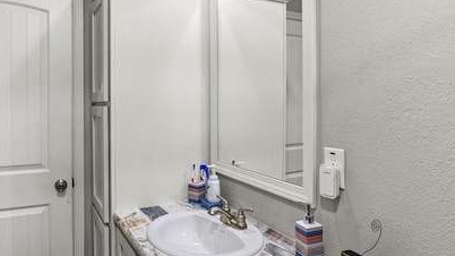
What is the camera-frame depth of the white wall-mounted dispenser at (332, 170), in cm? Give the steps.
Edges: (331, 147), (331, 199)
Actual size across the line of sight ≈ 16.7 cm
Size in pixels = 199 − 147 = 52 px
Focal length ≈ 350 px
Depth = focal length × actual size / size in pixels = 350 × 16.7 / 52 = 112.4 cm
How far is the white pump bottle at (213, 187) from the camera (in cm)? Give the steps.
Edges: (214, 165), (212, 205)
Actual size across the line of sight ≈ 18.9 cm
Size in pixels = √((214 − 212)² + (205 − 165)²) = 40 px
Depth = focal length × actual size / size in pixels = 350 × 18.9 / 40 = 165.4 cm
